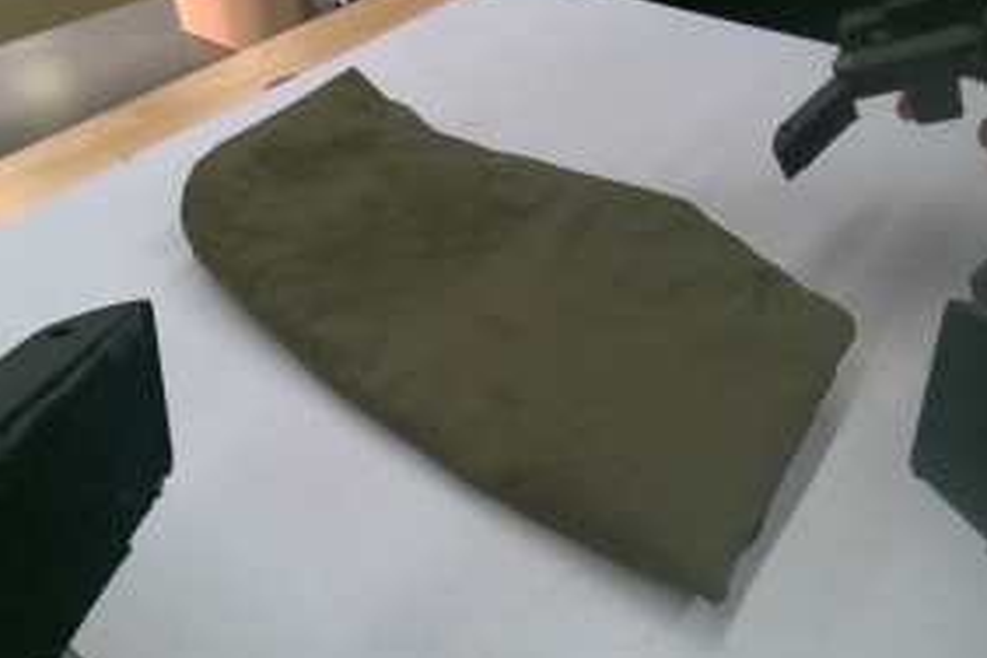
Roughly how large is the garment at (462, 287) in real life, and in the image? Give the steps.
True size ≈ 26.8 cm
Endpoints: (204, 158), (792, 452)
Size in the image = √((792 − 204)² + (452 − 158)²) = 657 px
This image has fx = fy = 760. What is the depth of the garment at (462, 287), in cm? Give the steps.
Depth = focal length × true size ÷ size in the image = 760 × 26.8 ÷ 657 = 31.0 cm
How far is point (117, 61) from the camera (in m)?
2.117
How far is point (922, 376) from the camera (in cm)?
30.9
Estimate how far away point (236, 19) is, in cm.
209.2
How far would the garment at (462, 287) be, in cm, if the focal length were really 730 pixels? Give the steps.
Depth = focal length × true size ÷ size in the image = 730 × 26.8 ÷ 657 = 29.8 cm
